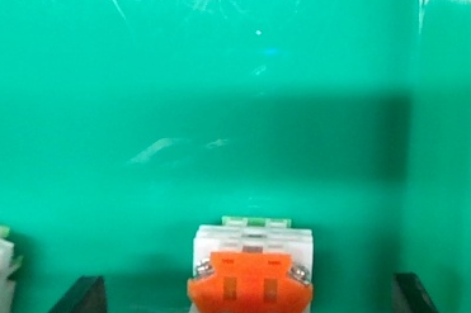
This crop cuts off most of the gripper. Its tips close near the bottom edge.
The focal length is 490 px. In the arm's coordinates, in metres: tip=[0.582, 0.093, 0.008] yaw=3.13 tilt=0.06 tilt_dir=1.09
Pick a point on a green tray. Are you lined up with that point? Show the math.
Green tray: pixel (155, 24)
Spot straight below the gripper: (251, 307)
Error right in the picture ~ -0.030 m
Error up in the picture ~ 0.095 m
Picture right, in the arm's axes = (cos(yaw), sin(yaw)) = (cos(3.13), sin(3.13)) = (-1.000, 0.012)
Picture up, in the arm's axes = (-sin(yaw), cos(yaw)) = (-0.012, -1.000)
Move = error right * picture right + error up * picture up = -0.030 * (-1.000, 0.012) + 0.095 * (-0.012, -1.000) = (0.029, -0.095) m
Goal = tip + move = (0.582, 0.093) + (0.029, -0.095) = (0.611, -0.002) m
Length of the move = sqrt(0.029**2 + (-0.095)**2) = 0.099 m
Lined up (within 0.02 m)? 0.099 >= 0.02, so no
